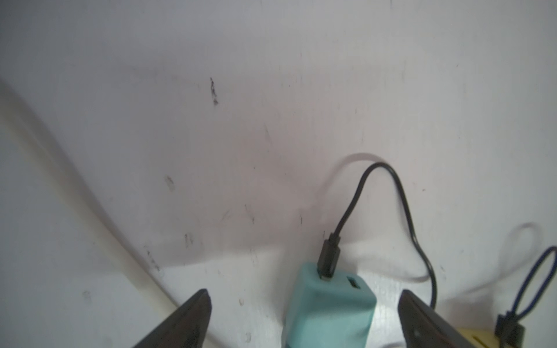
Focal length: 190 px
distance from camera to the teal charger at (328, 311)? 9.9 cm.
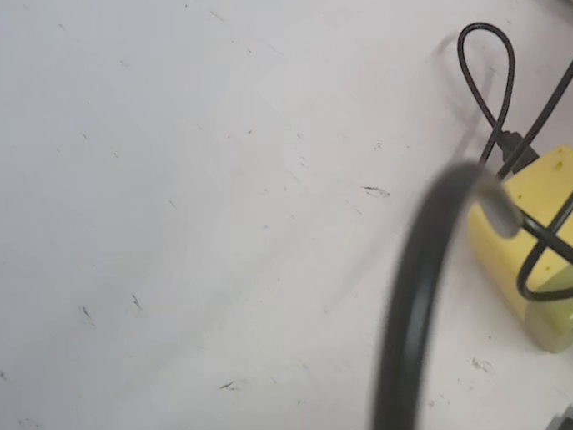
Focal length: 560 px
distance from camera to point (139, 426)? 18.4 cm.
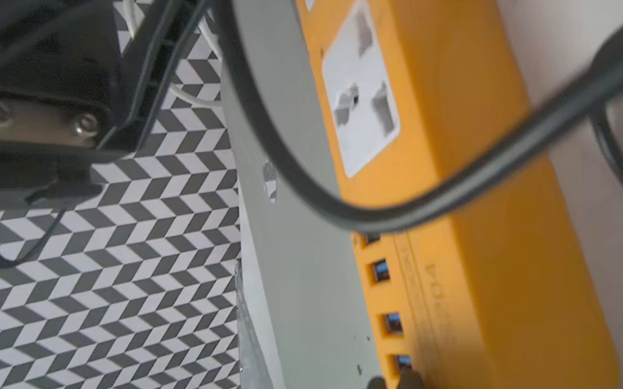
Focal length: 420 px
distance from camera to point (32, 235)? 47.8 cm.
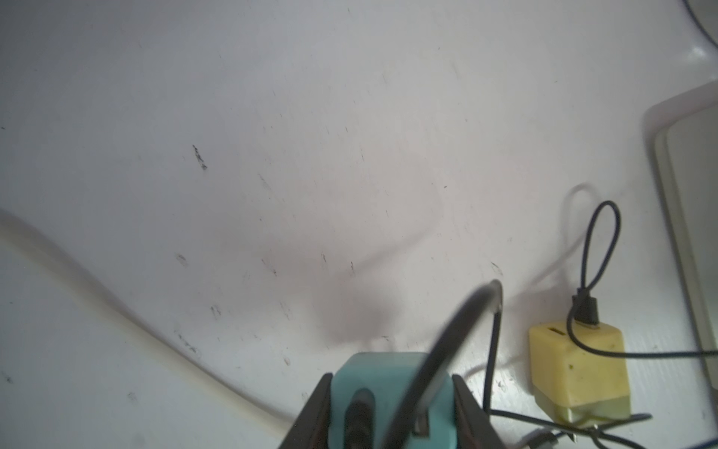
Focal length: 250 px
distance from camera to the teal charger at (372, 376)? 8.9 cm.
